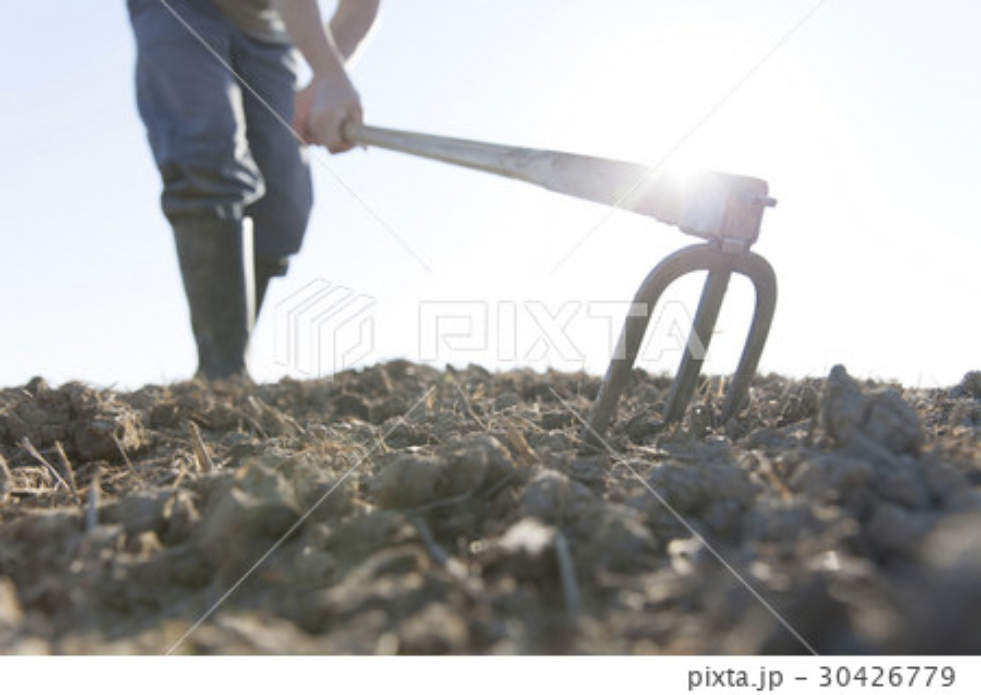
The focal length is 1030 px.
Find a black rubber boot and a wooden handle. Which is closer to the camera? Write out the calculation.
Black rubber boot: pixel (214, 293), depth ≈ 188.0 cm
Wooden handle: pixel (602, 179), depth ≈ 136.7 cm
Depths: 136.7 < 188.0
Answer: wooden handle
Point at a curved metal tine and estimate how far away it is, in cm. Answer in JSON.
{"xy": [639, 327], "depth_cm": 127.2}
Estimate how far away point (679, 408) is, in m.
1.35
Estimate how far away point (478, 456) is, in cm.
104.5
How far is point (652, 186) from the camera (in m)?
1.33
